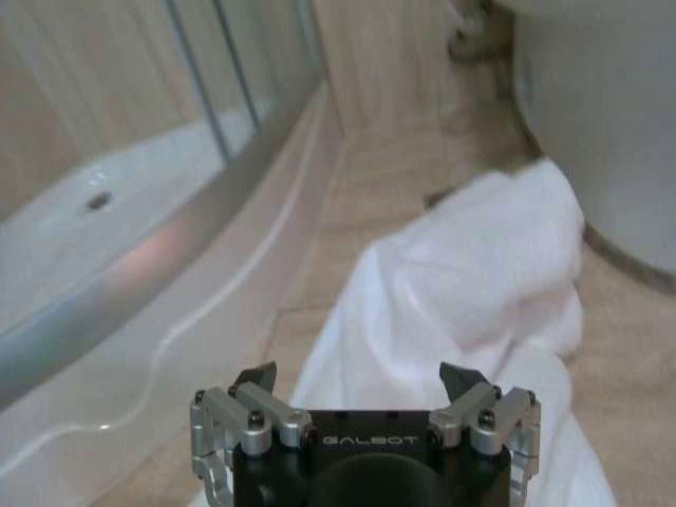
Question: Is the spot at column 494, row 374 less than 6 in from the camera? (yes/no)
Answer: no

